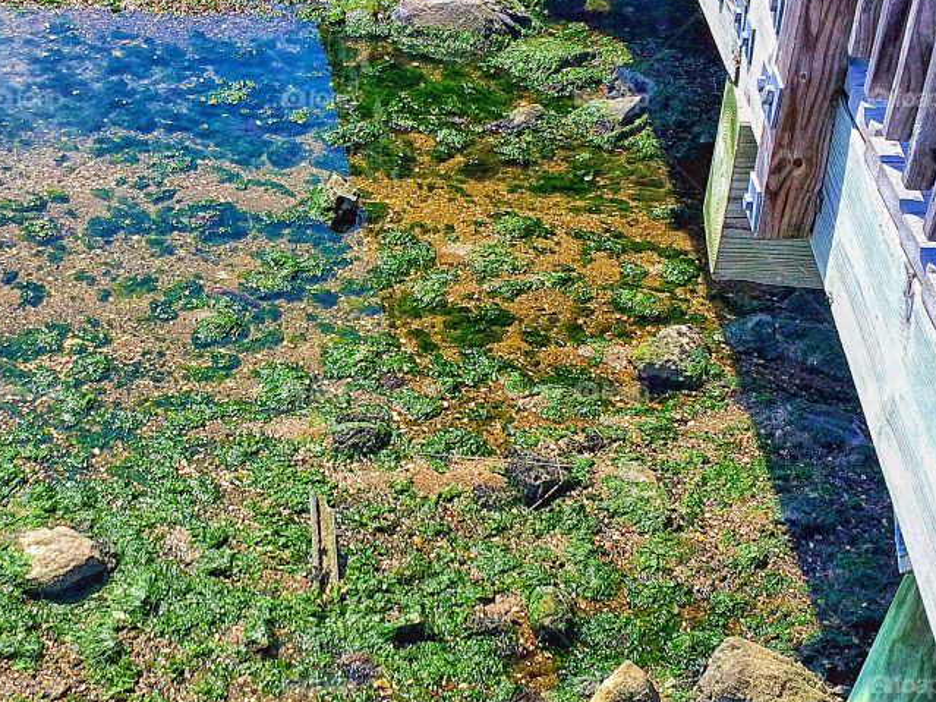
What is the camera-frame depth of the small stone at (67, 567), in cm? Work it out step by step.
Edges: (25, 563), (107, 564)
Real size across the line of sight ≈ 29.2 cm
Size in pixels = sqrt((107 - 25)^2 + (564 - 563)^2) = 82 px
Focal length ≈ 1550 px
Distance = focal length * real size / size in pixels = 1550 * 29.2 / 82 = 552.0 cm
